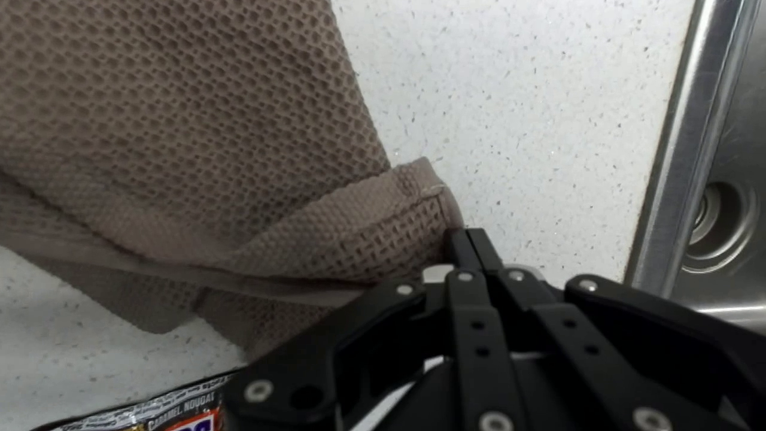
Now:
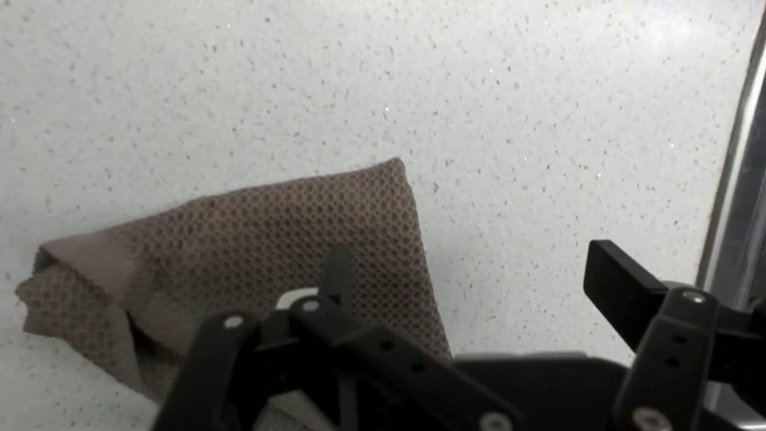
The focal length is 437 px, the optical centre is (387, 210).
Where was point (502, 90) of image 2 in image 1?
out of view
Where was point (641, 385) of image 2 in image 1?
on the gripper
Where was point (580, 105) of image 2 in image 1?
out of view
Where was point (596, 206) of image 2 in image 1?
[558, 23]
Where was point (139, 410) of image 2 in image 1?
[14, 270]
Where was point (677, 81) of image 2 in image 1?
out of view
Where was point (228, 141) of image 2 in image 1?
out of view
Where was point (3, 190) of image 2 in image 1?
out of view
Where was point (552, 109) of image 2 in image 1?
out of view
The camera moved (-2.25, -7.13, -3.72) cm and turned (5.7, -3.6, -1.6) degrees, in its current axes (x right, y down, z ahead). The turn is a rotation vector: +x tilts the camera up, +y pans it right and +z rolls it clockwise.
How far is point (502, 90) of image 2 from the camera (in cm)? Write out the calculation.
Same point in image 1: out of view, so can't triangulate
Estimated depth ≈ 24.8 cm
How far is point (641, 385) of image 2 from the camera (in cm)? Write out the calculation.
Same point in image 1: it moves with the camera, so can't triangulate
Estimated depth ≈ 7.6 cm
